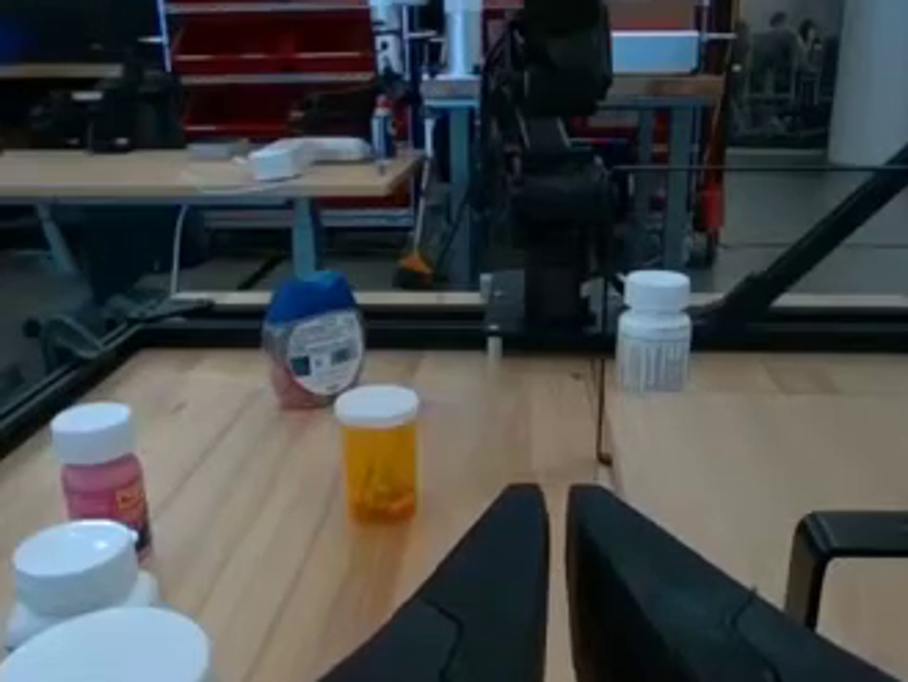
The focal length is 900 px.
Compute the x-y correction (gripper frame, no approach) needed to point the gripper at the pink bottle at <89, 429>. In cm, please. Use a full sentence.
Move the gripper 20.3 cm to the left and 11.5 cm down.
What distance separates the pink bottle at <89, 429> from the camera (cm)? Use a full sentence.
From the viewpoint of this photo, the pink bottle at <89, 429> is 43.1 cm away.
